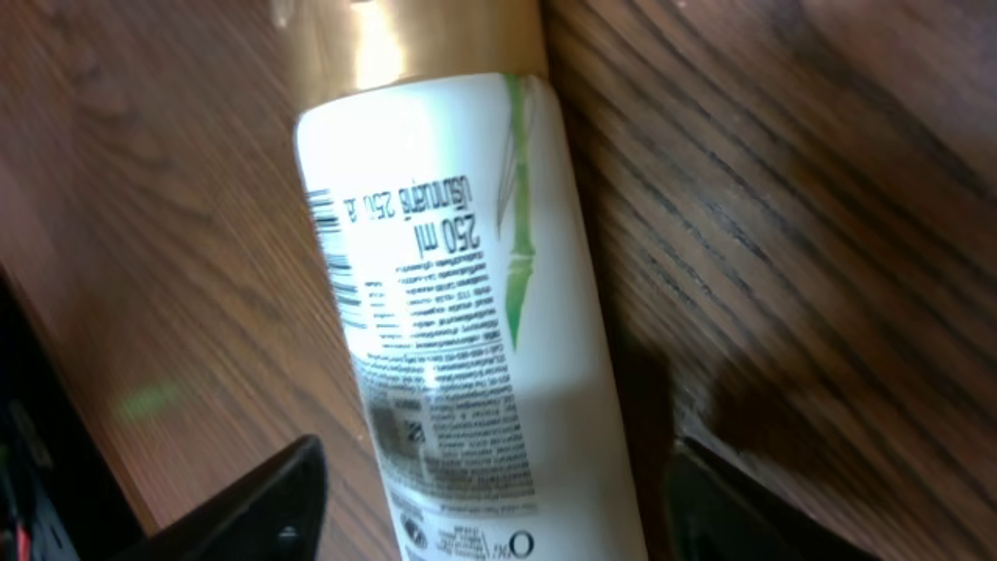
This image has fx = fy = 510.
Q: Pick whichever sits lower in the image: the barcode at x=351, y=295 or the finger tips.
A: In the image, the finger tips appear lower than the barcode at x=351, y=295.
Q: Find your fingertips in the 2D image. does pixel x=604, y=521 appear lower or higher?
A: In the 2D image, pixel x=604, y=521 appears lower than the fingertips.
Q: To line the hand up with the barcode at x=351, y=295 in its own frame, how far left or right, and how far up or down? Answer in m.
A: Move the gripper 0.027 m left and 0.028 m up.
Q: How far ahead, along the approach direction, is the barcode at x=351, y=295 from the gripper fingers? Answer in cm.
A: About 1.5 cm, forward only.
